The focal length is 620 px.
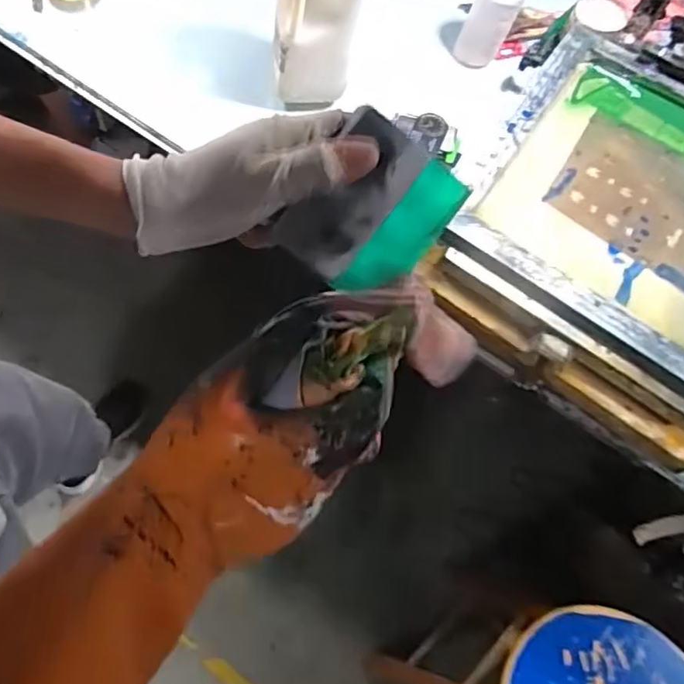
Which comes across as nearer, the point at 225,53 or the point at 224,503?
the point at 224,503

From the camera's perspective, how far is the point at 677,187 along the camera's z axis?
2.798 ft

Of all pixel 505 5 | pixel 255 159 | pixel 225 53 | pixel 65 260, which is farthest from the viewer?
pixel 65 260

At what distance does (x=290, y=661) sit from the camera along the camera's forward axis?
4.561 ft

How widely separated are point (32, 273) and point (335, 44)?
3.911 ft

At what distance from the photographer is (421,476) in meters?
1.457

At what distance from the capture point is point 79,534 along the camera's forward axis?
12.98 inches

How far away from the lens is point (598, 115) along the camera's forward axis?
0.880 m

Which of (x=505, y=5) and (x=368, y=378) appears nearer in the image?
(x=368, y=378)

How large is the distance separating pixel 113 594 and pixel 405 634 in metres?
1.211

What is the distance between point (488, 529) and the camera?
5.134ft

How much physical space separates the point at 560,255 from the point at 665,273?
0.124 meters

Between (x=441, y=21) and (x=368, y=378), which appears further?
(x=441, y=21)

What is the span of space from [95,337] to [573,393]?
1283 mm

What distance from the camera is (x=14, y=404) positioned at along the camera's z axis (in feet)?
2.323

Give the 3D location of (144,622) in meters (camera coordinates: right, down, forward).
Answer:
(-0.104, 0.139, 0.332)

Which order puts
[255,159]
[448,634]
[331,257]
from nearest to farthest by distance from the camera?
[255,159]
[331,257]
[448,634]

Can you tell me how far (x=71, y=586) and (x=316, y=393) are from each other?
0.512ft

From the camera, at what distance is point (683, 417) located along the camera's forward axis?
31.28 inches

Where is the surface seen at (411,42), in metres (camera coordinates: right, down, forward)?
(0.129, -0.564, 1.104)

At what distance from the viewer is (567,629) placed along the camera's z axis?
956 mm

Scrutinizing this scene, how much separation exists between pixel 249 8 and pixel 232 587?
1.264 metres

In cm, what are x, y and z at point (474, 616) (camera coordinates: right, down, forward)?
(24.4, 52.1, 138.7)
